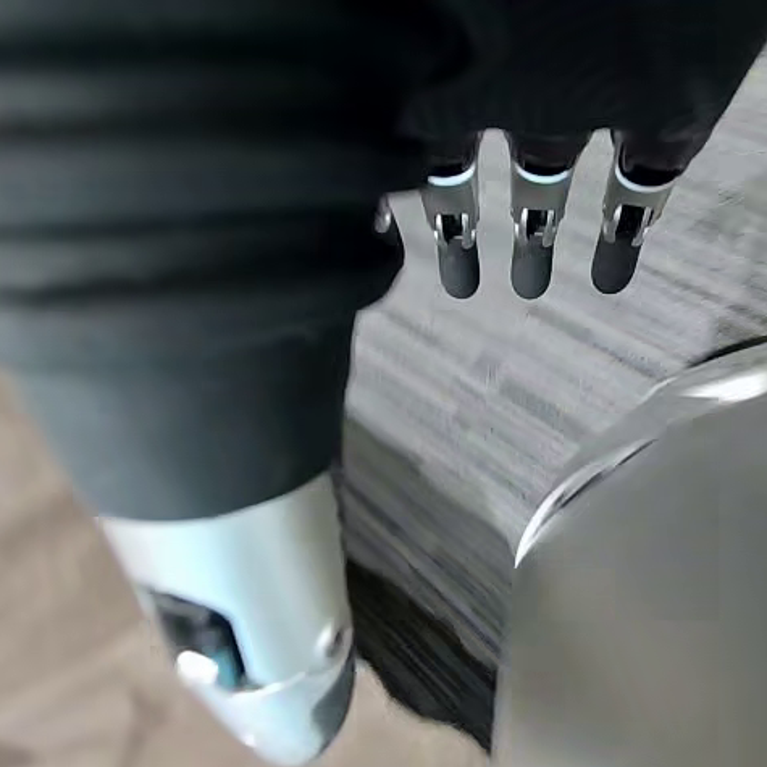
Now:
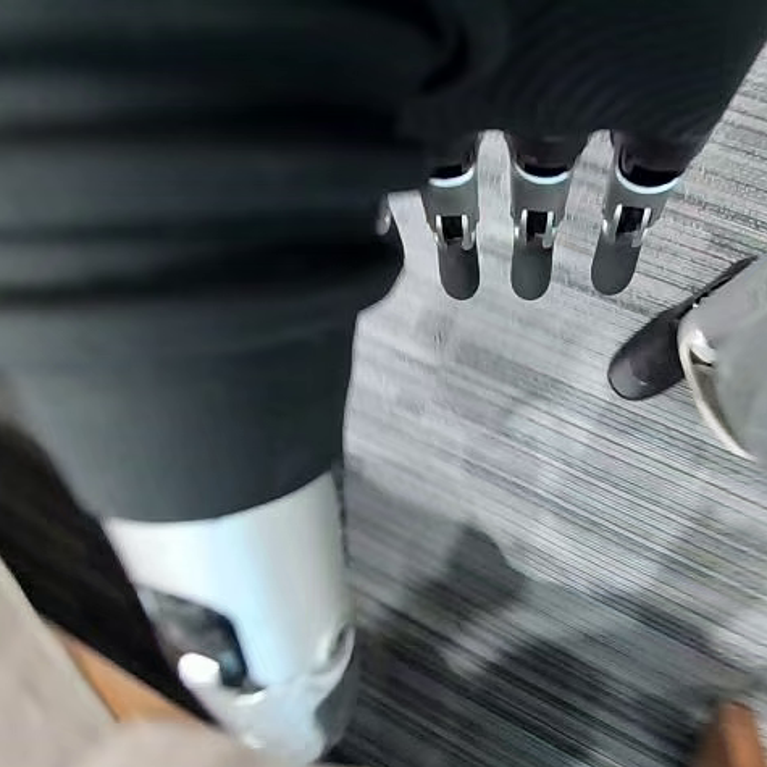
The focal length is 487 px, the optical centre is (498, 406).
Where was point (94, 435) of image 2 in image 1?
on the gripper
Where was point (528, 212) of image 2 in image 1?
on the gripper
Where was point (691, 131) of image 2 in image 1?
on the gripper
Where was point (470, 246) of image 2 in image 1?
on the gripper
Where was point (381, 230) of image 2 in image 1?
on the gripper
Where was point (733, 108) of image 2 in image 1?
[727, 179]
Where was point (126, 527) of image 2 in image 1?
on the gripper
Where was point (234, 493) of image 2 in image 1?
on the gripper
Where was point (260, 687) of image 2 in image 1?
on the gripper
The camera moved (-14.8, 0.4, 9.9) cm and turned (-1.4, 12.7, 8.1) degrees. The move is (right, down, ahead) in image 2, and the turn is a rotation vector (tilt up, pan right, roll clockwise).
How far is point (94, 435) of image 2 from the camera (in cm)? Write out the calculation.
Same point in image 1: it moves with the camera, so can't triangulate
Depth ≈ 6.1 cm
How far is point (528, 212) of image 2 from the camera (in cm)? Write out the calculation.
Same point in image 1: it moves with the camera, so can't triangulate
Depth ≈ 15.5 cm
